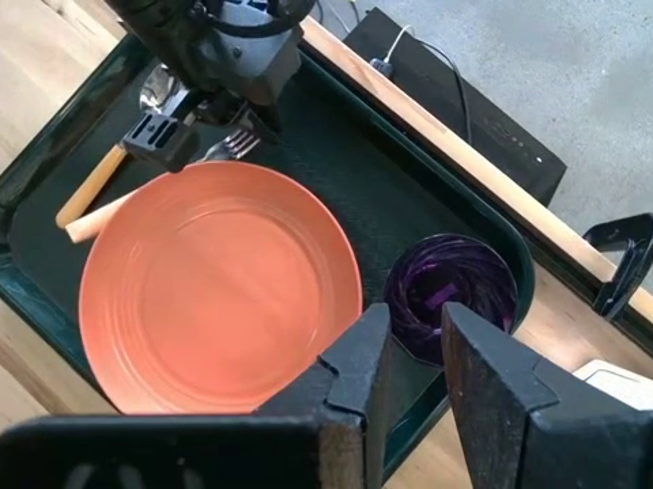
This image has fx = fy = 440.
Operator: Identify whichever of the spot at [93, 222] and the spot at [608, 27] lies farther from the camera.
Robot: spot at [608, 27]
Operator: Tell me if the spot at [421, 368] is farther away than the spot at [61, 72]. True or false?
Robot: false
Operator: Between the spot at [61, 72] and the spot at [421, 368], what's the distance, in metres? No need to be exact.
Robot: 0.46
